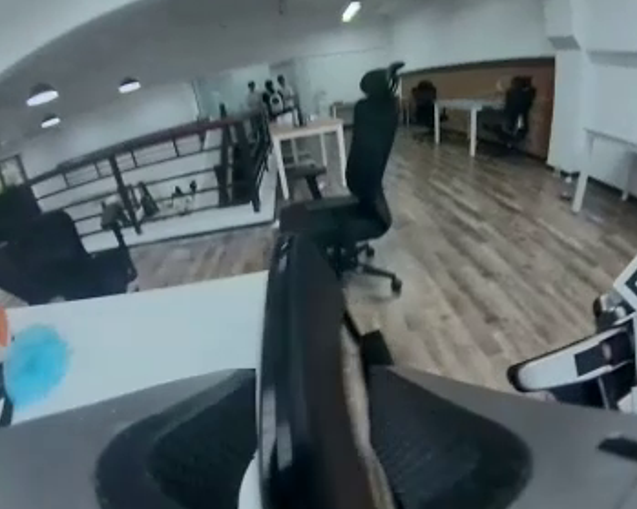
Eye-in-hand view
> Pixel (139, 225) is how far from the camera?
2.68 m
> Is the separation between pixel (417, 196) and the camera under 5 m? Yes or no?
Yes
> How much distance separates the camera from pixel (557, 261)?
1.52 m
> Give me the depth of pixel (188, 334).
0.45 m
